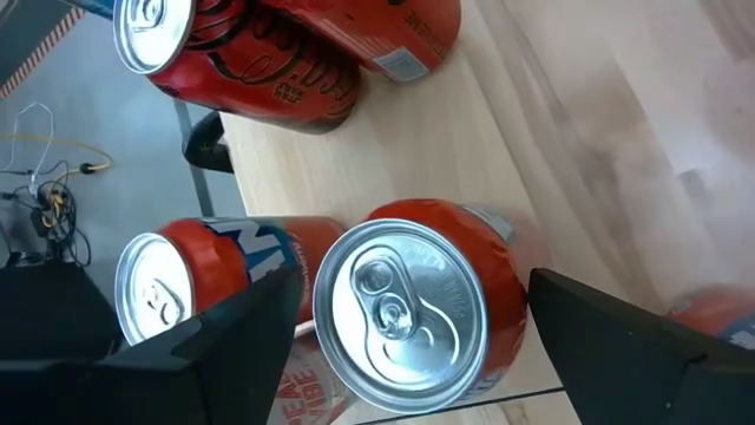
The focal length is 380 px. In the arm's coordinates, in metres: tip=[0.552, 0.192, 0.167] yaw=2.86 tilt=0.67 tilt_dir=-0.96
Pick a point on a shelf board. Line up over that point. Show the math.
Shelf board: pixel (566, 154)
Going straight down, the gripper lands at: (416, 282)
Error right in the image ≈ 0.025 m
Error up in the image ≈ 0.064 m
Image right, in the arm's axes = (cos(yaw), sin(yaw)) = (cos(2.86), sin(2.86)) = (-0.961, 0.278)
Image up, in the arm's axes = (-sin(yaw), cos(yaw)) = (-0.278, -0.961)
Move = error right × image right + error up × image up = 0.025 × (-0.961, 0.278) + 0.064 × (-0.278, -0.961) = (-0.042, -0.055) m
New position = tip + move = (0.552, 0.192) + (-0.042, -0.055) = (0.510, 0.137) m
Length of the move = √((-0.042)² + (-0.055)²) = 0.069 m
Lined up to begin with (within 0.02 m)? 0.069 ≥ 0.02, so no
